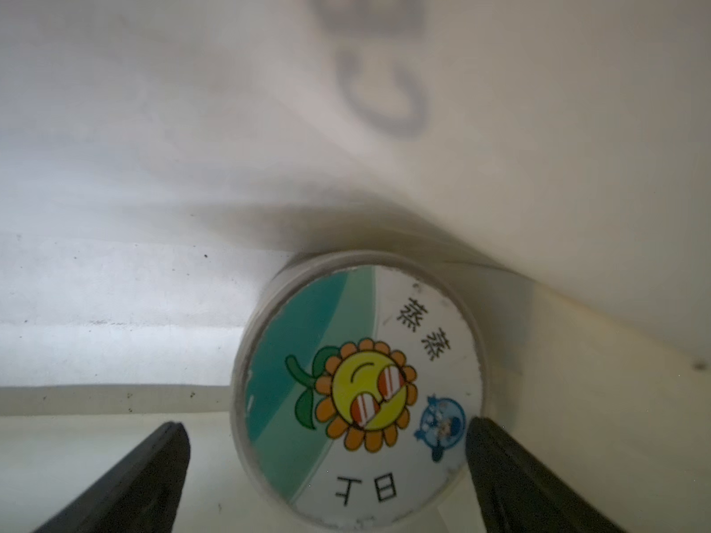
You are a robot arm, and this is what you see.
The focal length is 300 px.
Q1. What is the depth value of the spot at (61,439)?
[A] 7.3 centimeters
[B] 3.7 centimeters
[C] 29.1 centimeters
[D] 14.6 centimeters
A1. D

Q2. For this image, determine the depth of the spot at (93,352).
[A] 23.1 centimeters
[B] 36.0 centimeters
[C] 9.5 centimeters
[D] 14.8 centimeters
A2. D

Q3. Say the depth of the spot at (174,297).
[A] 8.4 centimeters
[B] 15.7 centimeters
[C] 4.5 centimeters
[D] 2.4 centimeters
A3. B

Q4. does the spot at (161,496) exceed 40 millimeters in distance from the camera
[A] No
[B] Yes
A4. B

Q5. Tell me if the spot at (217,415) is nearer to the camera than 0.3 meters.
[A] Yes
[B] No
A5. A

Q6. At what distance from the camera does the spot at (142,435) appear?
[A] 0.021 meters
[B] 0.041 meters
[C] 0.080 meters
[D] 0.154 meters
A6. D

